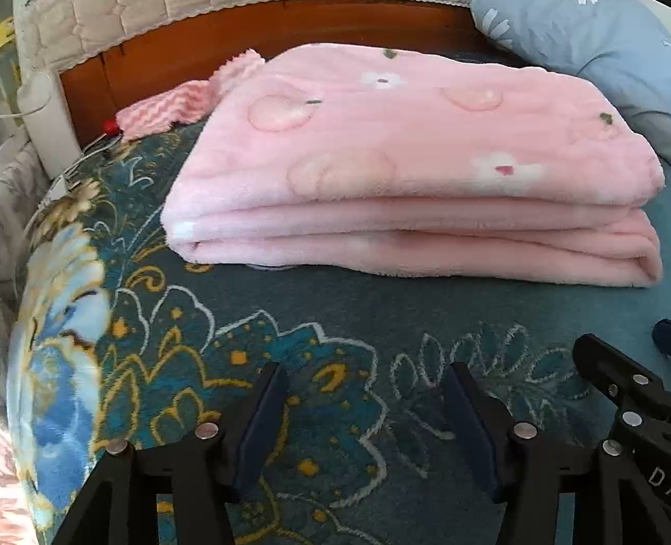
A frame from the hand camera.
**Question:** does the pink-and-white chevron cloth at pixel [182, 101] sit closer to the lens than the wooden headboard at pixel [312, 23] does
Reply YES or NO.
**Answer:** YES

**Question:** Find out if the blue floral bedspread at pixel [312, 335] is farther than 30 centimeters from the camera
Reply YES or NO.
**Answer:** NO

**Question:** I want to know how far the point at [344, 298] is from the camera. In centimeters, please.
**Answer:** 15.0 centimeters

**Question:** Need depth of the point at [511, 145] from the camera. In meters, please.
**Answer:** 0.131 meters

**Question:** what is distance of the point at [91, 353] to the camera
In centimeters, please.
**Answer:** 13.0 centimeters

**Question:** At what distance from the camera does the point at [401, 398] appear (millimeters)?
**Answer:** 115 millimeters

